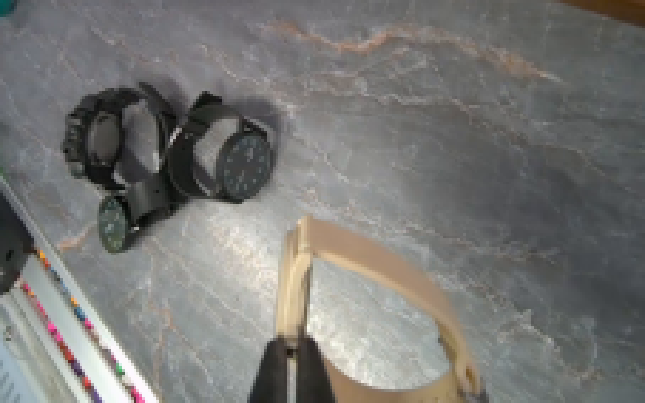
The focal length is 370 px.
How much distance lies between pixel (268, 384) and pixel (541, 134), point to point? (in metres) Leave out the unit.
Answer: 0.183
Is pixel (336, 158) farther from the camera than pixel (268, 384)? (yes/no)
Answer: Yes
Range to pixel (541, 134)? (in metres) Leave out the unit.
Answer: 0.199
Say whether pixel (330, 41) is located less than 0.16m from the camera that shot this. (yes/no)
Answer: No
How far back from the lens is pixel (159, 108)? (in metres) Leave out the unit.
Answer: 0.237
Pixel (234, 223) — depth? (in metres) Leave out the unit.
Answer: 0.246
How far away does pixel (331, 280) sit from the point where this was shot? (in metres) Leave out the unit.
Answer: 0.228
